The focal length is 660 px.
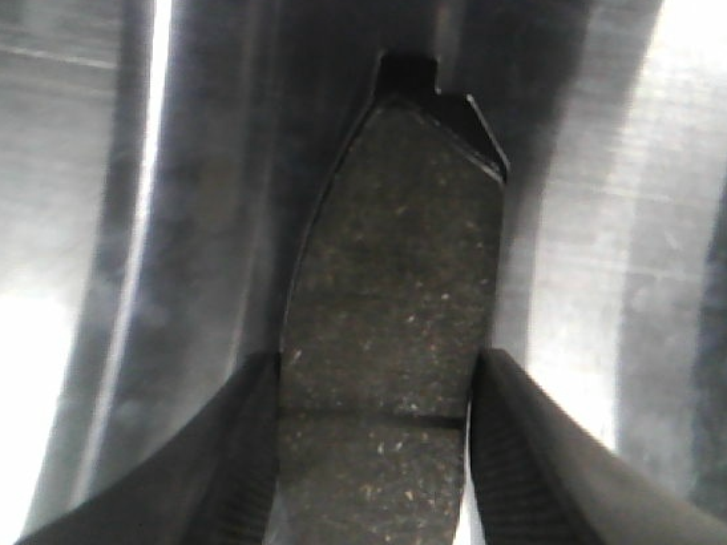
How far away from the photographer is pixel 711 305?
0.443 feet

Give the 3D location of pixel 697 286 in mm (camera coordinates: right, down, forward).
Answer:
(68, 3, 134)

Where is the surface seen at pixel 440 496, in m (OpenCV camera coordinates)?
(0.014, 0.039, 0.118)

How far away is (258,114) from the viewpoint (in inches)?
5.01

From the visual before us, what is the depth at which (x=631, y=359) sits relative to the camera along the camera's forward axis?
140 mm

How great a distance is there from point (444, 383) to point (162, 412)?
7.1cm

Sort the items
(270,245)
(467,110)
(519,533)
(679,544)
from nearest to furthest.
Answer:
(679,544) < (519,533) < (467,110) < (270,245)

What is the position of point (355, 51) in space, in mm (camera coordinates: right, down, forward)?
(-2, -41, 121)

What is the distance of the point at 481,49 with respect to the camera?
120 millimetres

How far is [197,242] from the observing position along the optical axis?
13.7cm

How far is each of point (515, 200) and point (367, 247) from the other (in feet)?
0.122

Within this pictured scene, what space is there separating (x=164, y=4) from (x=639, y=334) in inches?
4.53

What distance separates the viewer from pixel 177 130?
0.421 ft

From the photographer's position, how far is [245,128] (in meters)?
0.128

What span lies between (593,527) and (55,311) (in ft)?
0.388

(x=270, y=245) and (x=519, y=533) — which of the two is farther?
(x=270, y=245)

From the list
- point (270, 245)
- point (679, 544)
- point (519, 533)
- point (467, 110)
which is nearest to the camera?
point (679, 544)

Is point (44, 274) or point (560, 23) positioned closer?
point (560, 23)

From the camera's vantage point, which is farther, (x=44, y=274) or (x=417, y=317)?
(x=44, y=274)

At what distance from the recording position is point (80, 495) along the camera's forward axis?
0.528 feet

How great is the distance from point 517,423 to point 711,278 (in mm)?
67

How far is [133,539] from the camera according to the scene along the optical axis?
0.066 m

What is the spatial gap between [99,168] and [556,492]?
0.342 feet
